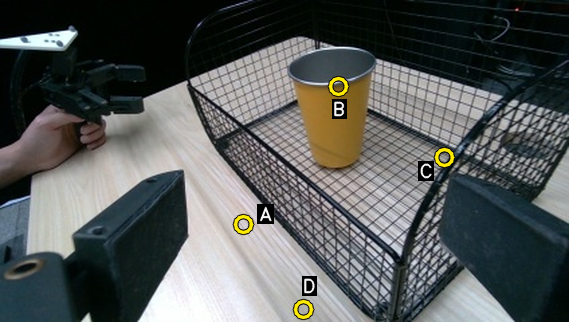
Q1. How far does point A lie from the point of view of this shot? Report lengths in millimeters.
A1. 307

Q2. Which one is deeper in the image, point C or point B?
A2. point C

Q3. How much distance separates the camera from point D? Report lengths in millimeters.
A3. 232

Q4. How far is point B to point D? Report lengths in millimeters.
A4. 188

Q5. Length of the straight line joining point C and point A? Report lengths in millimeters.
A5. 235

